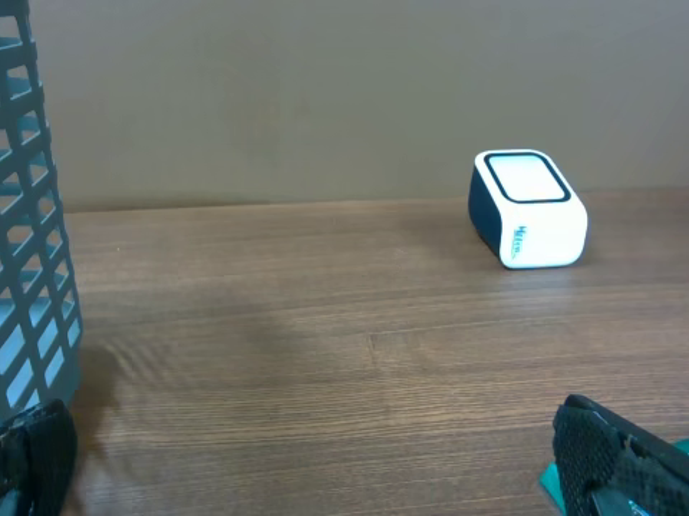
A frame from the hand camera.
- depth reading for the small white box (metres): 0.450
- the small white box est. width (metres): 0.120
